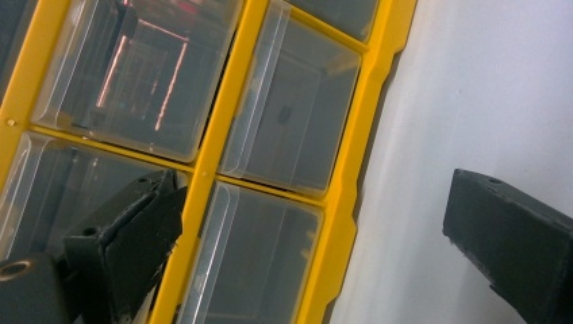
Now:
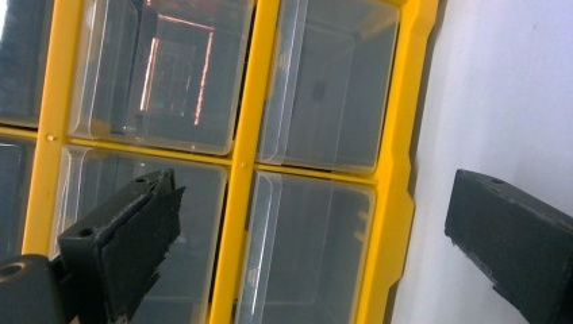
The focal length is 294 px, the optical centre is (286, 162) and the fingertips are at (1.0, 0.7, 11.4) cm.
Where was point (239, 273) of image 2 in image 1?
[186, 278]
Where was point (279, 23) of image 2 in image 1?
[255, 50]
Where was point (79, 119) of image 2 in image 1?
[46, 108]
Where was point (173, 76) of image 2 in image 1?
[139, 77]
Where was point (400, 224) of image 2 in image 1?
[343, 246]
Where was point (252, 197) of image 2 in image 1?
[209, 206]
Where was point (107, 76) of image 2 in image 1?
[81, 70]
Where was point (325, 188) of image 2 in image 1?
[279, 205]
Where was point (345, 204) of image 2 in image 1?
[295, 222]
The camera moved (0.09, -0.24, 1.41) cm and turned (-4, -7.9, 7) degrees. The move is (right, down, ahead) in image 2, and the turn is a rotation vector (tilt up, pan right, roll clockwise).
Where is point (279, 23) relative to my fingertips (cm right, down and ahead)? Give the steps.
In image 1: (255, 50)
Lens distortion: small
Corrected for the turn = (255, 50) rotated by (4, 7.9, -7) degrees = (280, 29)
Parallax in y = 29 - 23 = 6 px, too small to triangulate
Estimated depth: about 16.7 cm
Right of the camera = (x - centre x) * depth / focal length = (279 - 286) * 16.7 / 294 = -0.4 cm
Down from the camera = (y - centre y) * depth / focal length = (23 - 162) * 16.7 / 294 = -7.9 cm
From the fingertips = (right, down, depth) - fingertips = (-0.4, -7.9, 16.7) - (1.0, 0.7, 11.4) = (-1.4, -8.6, 5.3) cm
Between the fingers? no
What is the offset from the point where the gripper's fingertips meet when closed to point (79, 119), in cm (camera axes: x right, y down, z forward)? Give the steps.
In image 1: (46, 108)
Lens distortion: small
Corrected for the turn = (46, 108) rotated by (4, 7.9, -7) degrees = (99, 118)
Parallax in x = 99 - 79 = 20 px
Pixels from centre = 99 - 286 = -187 px
Depth = (focal length * move right - pixels from centre * move ahead) / parallax = (294 * 0.09 - (-187) * 1.41) / 20 = (26.46 - (-263.67)) / 20 = 290.13 / 20 = 14.5 cm
Right of the camera = (x - centre x) * depth / focal length = (79 - 286) * 14.5 / 294 = -10.2 cm
Down from the camera = (y - centre y) * depth / focal length = (119 - 162) * 14.5 / 294 = -2.1 cm
From the fingertips = (right, down, depth) - fingertips = (-10.2, -2.1, 14.5) - (1.0, 0.7, 11.4) = (-11.2, -2.8, 3.1) cm
Between the fingers? no
